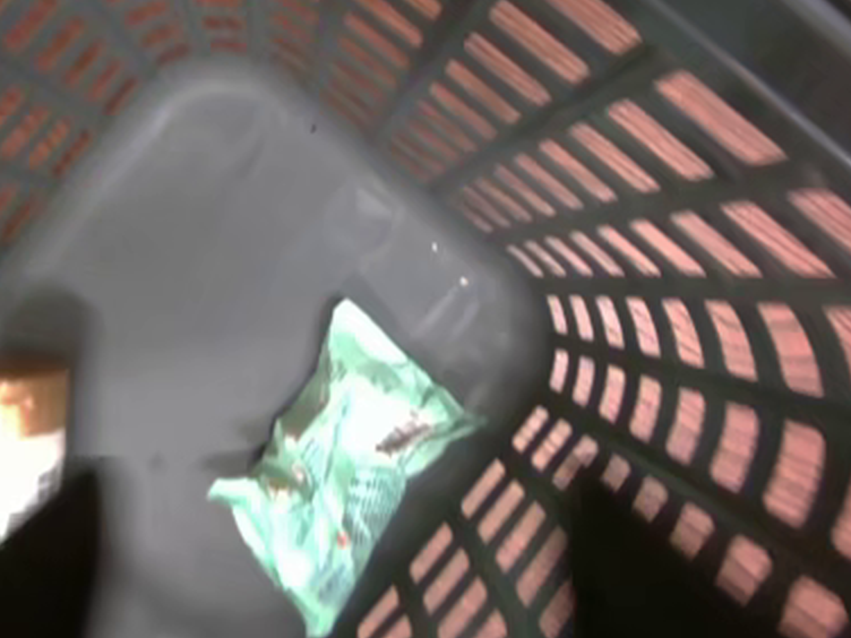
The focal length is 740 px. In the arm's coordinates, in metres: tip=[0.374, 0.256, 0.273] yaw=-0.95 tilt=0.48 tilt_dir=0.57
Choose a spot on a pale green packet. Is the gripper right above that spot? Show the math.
Pale green packet: pixel (372, 421)
Where the gripper would land: (305, 319)
Gap right in the image ≈ 0.031 m
Gap up in the image ≈ -0.044 m
Image right, in the arm's axes = (cos(yaw), sin(yaw)) = (cos(-0.95), sin(-0.95)) = (0.582, -0.813)
Image up, in the arm's axes = (-sin(yaw), cos(yaw)) = (0.813, 0.582)
Move = gap right · image right + gap up · image up = 0.031 · (0.582, -0.813) + (-0.044) · (0.813, 0.582) = (-0.018, -0.051) m
New position = tip + move = (0.374, 0.256) + (-0.018, -0.051) = (0.356, 0.205) m
Length of the move = √((-0.018)² + (-0.051)²) = 0.054 m
Lined up (within 0.02 m)? 0.054 ≥ 0.02, so no
